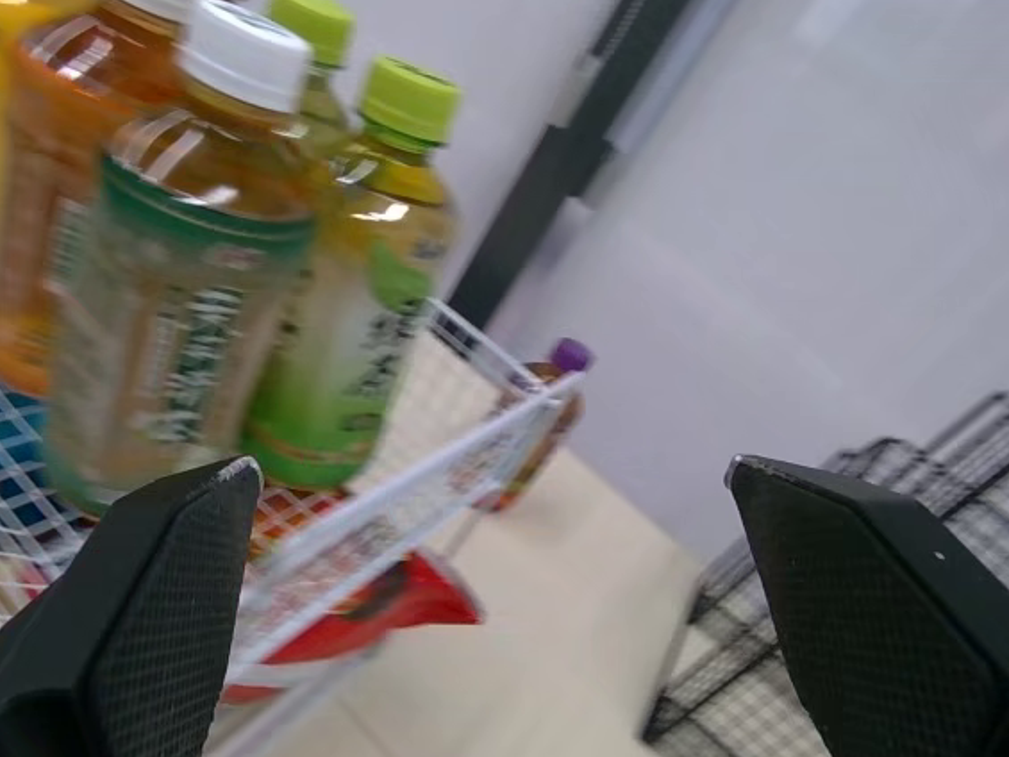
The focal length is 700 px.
The purple-capped bottle doesn't move. Which way, right or left, does the white cap near x=241, y=54 need to travel in the image to reach it? Answer in JSON.
=> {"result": "right"}
If the robot picked up the white cap near x=241, y=54, which way would it have to carry it in the image to reach the purple-capped bottle, down or up? Answer in JSON.
=> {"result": "down"}
camera-relative depth of the purple-capped bottle versus the white cap near x=241, y=54: farther or closer? Answer in JSON.
=> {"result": "farther"}
Would the white cap near x=241, y=54 be too wide for fingers opened to 0.05 m? Answer in JSON.
=> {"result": false}
